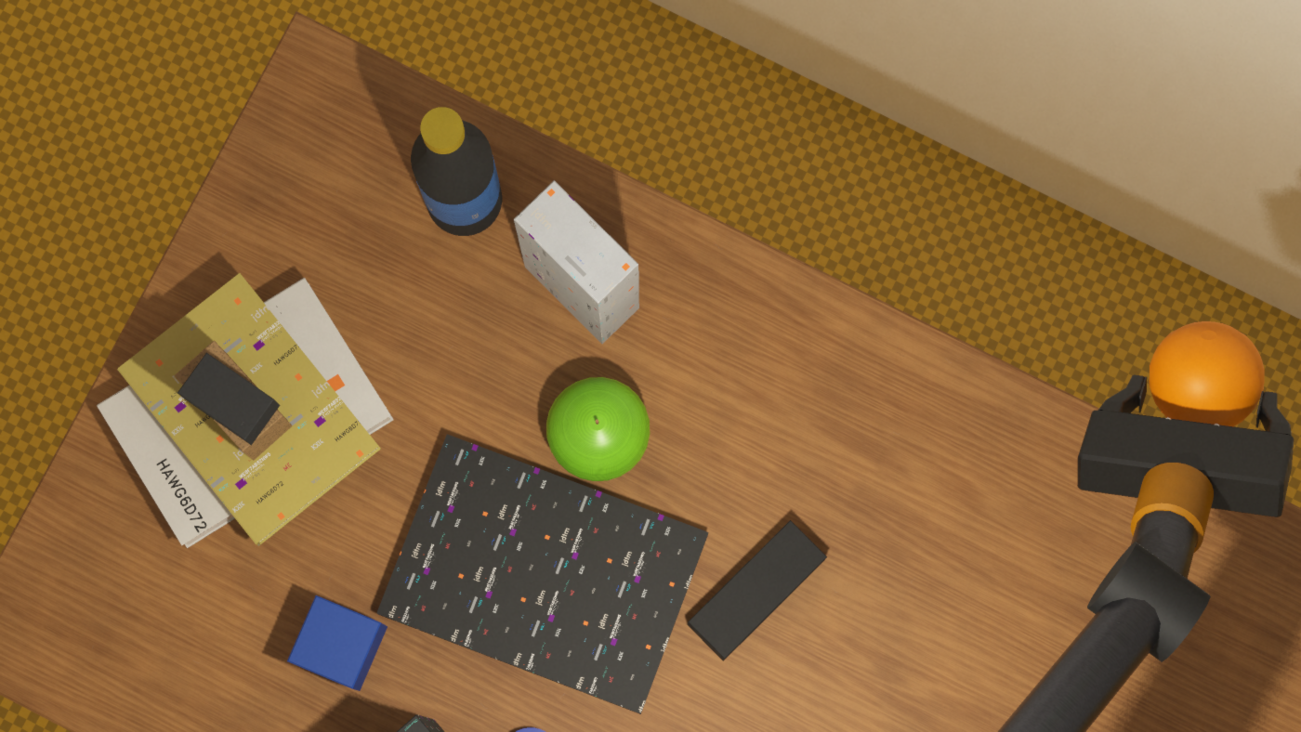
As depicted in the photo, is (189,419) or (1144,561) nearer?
(1144,561)

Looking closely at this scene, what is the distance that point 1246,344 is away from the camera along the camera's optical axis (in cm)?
191.2

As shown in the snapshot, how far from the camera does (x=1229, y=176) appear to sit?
8.101 feet

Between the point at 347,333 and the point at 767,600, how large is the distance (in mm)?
389

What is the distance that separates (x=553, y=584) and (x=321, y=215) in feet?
1.135

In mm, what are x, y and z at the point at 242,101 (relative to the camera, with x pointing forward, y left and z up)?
(2838, 438, 283)

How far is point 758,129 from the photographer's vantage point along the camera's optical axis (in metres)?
2.834

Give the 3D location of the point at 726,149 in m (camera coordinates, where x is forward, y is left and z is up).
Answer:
(2.830, -0.081, 0.232)

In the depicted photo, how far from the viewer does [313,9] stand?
2.853 m

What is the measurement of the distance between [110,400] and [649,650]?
1.497 ft

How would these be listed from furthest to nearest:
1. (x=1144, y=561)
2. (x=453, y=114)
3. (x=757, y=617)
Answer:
(x=757, y=617) > (x=453, y=114) > (x=1144, y=561)

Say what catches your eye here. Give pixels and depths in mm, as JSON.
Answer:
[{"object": "bottle", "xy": [455, 174], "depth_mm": 1916}]

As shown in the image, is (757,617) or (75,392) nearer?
(757,617)

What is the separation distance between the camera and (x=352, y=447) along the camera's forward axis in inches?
79.25

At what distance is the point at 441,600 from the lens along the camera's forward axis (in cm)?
201.7

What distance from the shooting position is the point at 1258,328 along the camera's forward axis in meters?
2.802

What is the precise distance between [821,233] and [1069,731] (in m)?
1.216

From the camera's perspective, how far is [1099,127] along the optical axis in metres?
2.520
